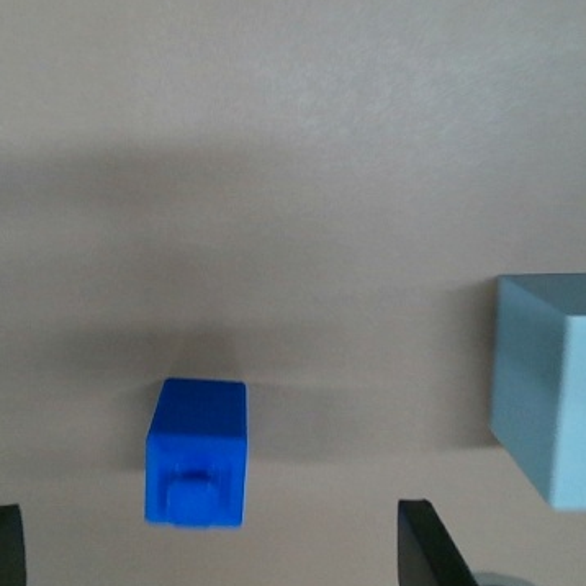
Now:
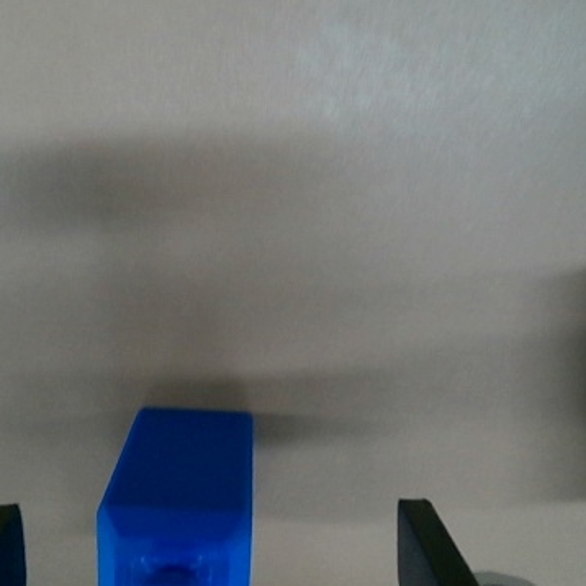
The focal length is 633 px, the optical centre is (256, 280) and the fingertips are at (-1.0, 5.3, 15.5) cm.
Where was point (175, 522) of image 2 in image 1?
[197, 442]
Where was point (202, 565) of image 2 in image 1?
[214, 470]
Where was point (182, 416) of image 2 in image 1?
[196, 383]
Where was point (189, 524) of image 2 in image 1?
[206, 443]
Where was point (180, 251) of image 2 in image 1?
[179, 242]
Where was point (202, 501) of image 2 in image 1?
[213, 430]
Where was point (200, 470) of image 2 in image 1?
[211, 414]
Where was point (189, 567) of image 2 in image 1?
[206, 471]
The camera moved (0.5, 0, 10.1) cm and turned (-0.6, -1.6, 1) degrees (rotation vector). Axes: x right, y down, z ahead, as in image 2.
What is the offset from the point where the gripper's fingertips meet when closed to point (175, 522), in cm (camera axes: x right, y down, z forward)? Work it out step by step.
In image 1: (197, 442)
Lens distortion: small
With the camera's turn undone = (197, 442) rotated by (0.6, 1.6, -1) degrees = (218, 435)
Parallax in y = 435 - 522 = -87 px
Pixels from centre = 435 - 280 = 155 px
Depth = (focal length × move down - pixels from centre × move ahead) / parallax = (633 × 0 - 155 × 10.1) / (-87) = (0 - 1565.5) / (-87) = -1565.5 / (-87) = 18.0 cm
Right of the camera = (x - centre x) × depth / focal length = (175 - 256) × 18.0 / 633 = -2.3 cm
Down from the camera = (y - centre y) × depth / focal length = (522 - 280) × 18.0 / 633 = 6.9 cm
Offset = (right, down, depth) - fingertips = (-2.3, 6.9, 18.0) - (-1.0, 5.3, 15.5) = (-1.3, 1.6, 2.5) cm
If I closed now, would that point be between the fingertips? no
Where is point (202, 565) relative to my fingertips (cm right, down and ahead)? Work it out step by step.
In image 1: (214, 470)
Lens distortion: small
With the camera's turn undone = (214, 470) rotated by (0.6, 1.6, -1) degrees = (235, 463)
Parallax in y = 463 - 565 = -102 px
Pixels from centre = 463 - 280 = 183 px
Depth = (focal length × move down - pixels from centre × move ahead) / parallax = (633 × 0 - 183 × 10.1) / (-102) = (0 - 1848.3) / (-102) = -1848.3 / (-102) = 18.1 cm
Right of the camera = (x - centre x) × depth / focal length = (202 - 256) × 18.1 / 633 = -1.5 cm
Down from the camera = (y - centre y) × depth / focal length = (565 - 280) × 18.1 / 633 = 8.1 cm
Offset = (right, down, depth) - fingertips = (-1.5, 8.1, 18.1) - (-1.0, 5.3, 15.5) = (-0.5, 2.8, 2.6) cm
If I closed now, would that point be between the fingertips? no
